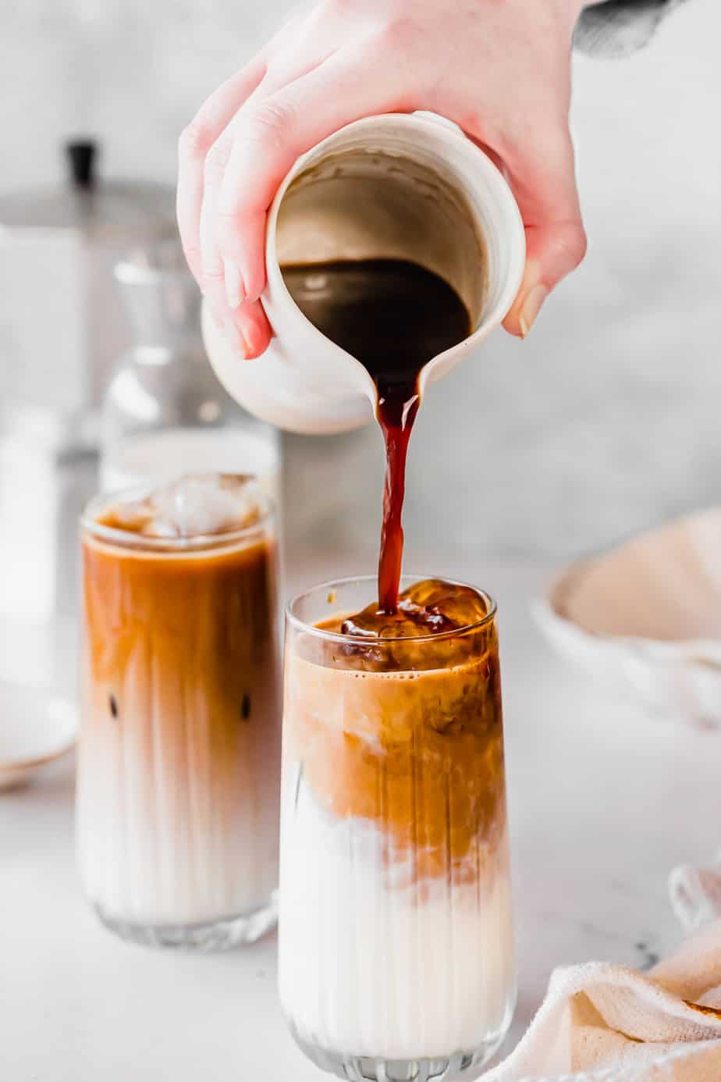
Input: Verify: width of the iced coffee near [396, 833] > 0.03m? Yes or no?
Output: Yes.
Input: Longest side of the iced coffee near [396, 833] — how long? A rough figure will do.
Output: Approximately 0.14m.
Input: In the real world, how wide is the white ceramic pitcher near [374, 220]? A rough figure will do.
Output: Approximately 0.07m.
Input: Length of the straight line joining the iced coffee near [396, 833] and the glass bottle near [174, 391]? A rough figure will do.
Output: Approximately 0.34m.
